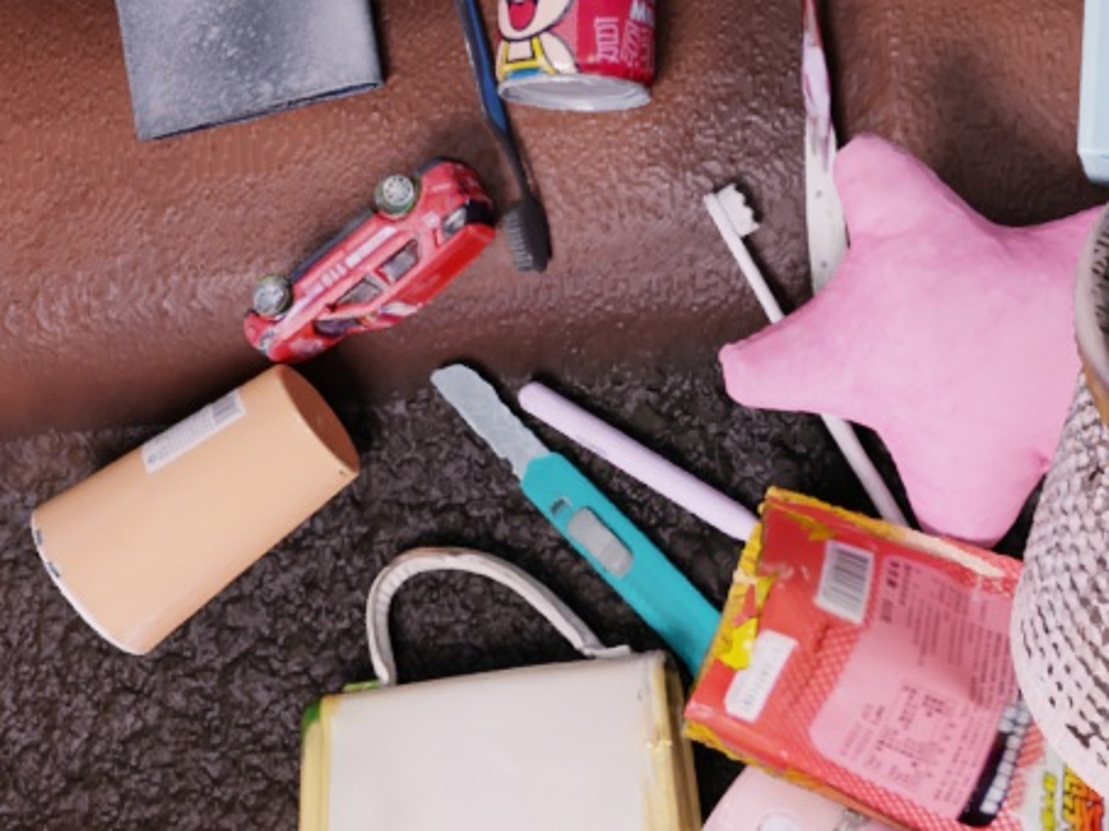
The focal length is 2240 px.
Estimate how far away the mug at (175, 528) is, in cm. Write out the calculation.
Opposite edges: (66, 600), (319, 394)
Real size across the line of sight ≈ 14.0 cm
Size in pixels = √((319 - 66)² + (600 - 394)²) = 326 px
Depth = focal length × real size / size in pixels = 2240 × 14.0 / 326 = 96.2 cm
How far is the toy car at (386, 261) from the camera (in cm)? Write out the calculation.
Opposite edges: (262, 356), (478, 177)
Real size across the line of sight ≈ 12.1 cm
Size in pixels = √((478 - 262)² + (356 - 177)²) = 281 px
Depth = focal length × real size / size in pixels = 2240 × 12.1 / 281 = 96.5 cm
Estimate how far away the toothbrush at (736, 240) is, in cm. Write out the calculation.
Opposite edges: (716, 187), (904, 525)
Real size across the line of sight ≈ 16.3 cm
Size in pixels = √((904 - 716)² + (525 - 187)²) = 387 px
Depth = focal length × real size / size in pixels = 2240 × 16.3 / 387 = 94.3 cm
